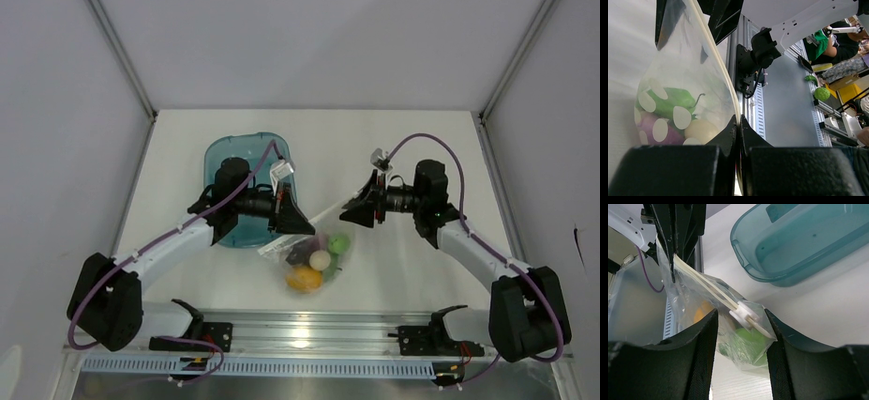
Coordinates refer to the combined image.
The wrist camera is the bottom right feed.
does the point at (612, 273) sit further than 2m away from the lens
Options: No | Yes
No
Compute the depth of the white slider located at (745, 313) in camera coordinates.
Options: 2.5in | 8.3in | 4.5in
4.5in
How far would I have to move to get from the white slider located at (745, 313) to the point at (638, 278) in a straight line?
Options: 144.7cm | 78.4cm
78.4cm
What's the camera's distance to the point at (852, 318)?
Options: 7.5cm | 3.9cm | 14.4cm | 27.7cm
27.7cm
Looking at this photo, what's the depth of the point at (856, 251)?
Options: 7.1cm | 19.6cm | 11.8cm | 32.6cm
32.6cm
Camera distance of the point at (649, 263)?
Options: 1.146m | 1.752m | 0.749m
0.749m
